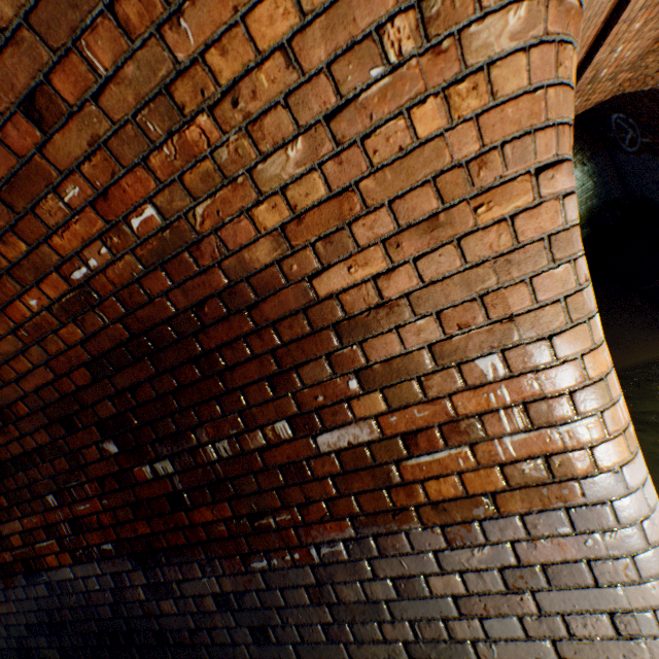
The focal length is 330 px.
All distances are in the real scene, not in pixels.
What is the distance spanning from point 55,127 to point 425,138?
1080 mm

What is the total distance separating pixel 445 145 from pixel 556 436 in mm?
927

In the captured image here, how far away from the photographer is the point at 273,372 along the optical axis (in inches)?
50.5

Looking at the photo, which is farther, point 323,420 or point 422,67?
point 323,420

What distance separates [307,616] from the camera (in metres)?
1.48

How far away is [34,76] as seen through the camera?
90 cm

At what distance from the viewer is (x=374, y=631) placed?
4.50 ft

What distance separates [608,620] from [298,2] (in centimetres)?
200

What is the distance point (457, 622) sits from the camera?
124 cm

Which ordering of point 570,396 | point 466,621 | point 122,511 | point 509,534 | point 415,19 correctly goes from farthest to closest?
point 122,511
point 466,621
point 509,534
point 570,396
point 415,19

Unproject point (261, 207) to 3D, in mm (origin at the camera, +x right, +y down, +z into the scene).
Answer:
(-218, -388, 1048)

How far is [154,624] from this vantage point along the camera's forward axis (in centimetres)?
184

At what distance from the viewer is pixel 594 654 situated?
3.61 ft

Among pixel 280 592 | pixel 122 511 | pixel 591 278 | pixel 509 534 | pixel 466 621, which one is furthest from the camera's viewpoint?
pixel 591 278

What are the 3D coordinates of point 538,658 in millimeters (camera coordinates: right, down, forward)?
(737, 1163, 1165)

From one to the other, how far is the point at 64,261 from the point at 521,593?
6.74 ft

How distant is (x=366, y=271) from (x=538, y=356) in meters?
0.59

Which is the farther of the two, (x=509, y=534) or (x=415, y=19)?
(x=509, y=534)

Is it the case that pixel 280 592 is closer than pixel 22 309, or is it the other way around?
pixel 22 309

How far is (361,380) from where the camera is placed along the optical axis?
1184 millimetres

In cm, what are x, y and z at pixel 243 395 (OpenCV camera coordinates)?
(-35, 27, 135)

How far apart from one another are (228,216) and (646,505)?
1605 mm

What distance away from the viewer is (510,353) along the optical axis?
3.34 feet
